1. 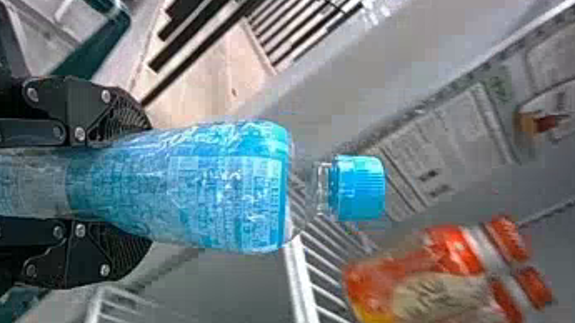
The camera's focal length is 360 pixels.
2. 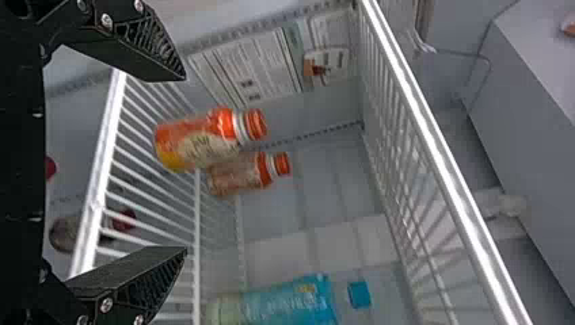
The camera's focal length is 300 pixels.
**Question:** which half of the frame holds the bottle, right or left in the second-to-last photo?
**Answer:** right

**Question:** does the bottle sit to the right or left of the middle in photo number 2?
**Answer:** left

